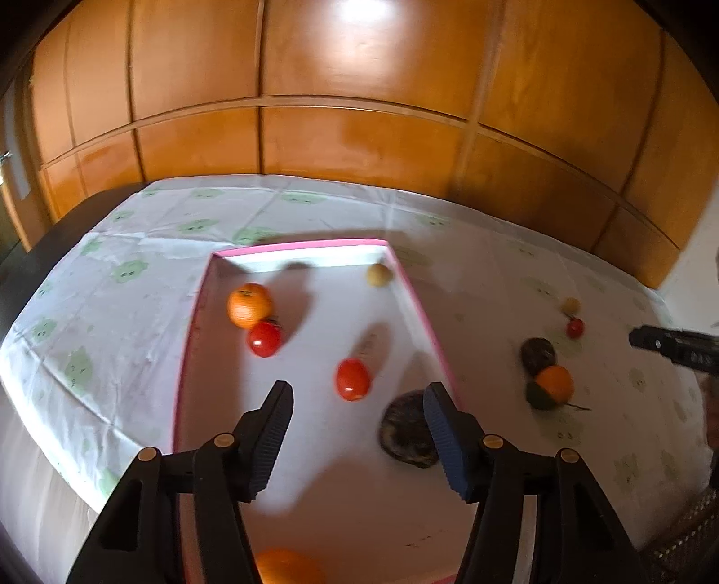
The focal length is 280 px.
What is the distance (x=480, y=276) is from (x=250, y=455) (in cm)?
32.1

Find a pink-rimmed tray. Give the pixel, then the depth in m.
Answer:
(306, 247), 0.271 m

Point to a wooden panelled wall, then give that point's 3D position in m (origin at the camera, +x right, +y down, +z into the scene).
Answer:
[360, 135], at (0.005, -0.311, 0.409)

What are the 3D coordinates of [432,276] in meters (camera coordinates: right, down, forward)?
(0.085, -0.042, 0.303)

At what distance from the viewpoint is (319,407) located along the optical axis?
0.186 meters

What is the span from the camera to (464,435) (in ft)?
0.255

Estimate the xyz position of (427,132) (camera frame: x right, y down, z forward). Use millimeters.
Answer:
(120, -309, 387)

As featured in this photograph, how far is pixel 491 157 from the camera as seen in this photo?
1.286 feet

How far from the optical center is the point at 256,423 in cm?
8.2

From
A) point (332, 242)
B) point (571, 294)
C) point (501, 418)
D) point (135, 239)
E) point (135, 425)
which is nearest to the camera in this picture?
point (135, 425)

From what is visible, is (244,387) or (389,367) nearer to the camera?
(244,387)

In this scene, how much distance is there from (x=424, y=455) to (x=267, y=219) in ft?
1.090

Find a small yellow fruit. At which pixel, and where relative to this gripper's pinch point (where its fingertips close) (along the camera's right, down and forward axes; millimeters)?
[379, 274], offset (21, -72, 133)

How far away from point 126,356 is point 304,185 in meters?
0.376

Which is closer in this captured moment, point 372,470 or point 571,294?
point 372,470

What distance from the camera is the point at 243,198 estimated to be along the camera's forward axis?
38.7cm

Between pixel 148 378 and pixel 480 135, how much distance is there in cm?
56.5

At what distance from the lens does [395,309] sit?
256 millimetres

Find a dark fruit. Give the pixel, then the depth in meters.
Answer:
(407, 431), 0.155 meters

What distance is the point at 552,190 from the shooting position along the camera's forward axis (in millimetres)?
399

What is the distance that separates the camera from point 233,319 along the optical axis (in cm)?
20.8
